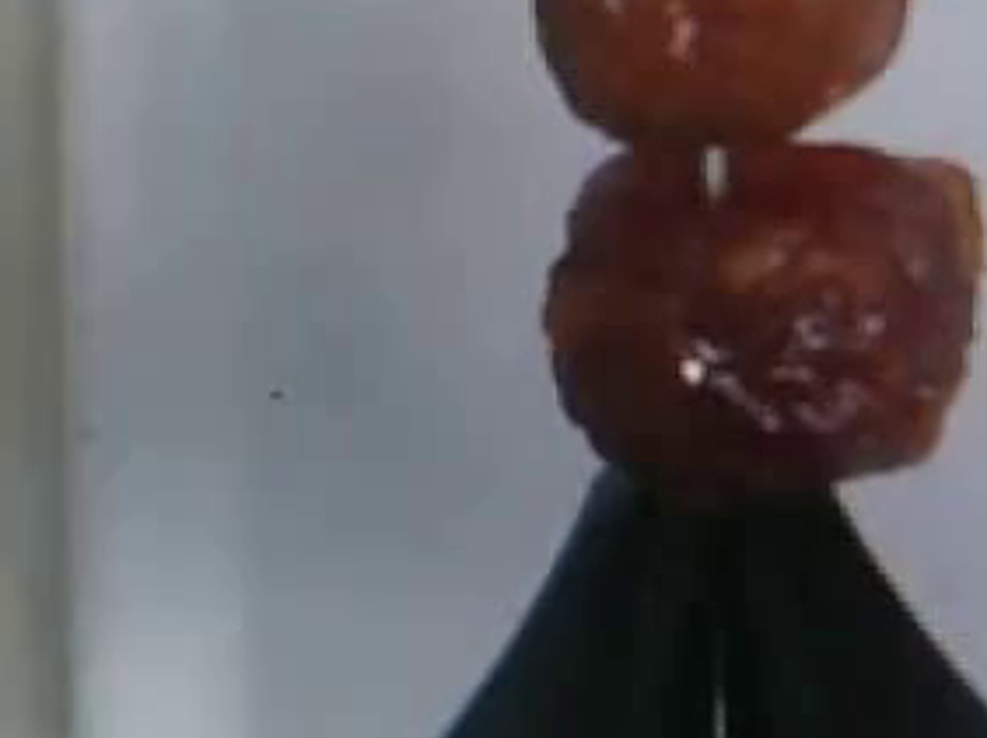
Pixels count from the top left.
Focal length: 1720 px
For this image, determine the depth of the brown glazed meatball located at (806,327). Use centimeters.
9.9 cm.
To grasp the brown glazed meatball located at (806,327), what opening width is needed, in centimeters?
2.6 cm.
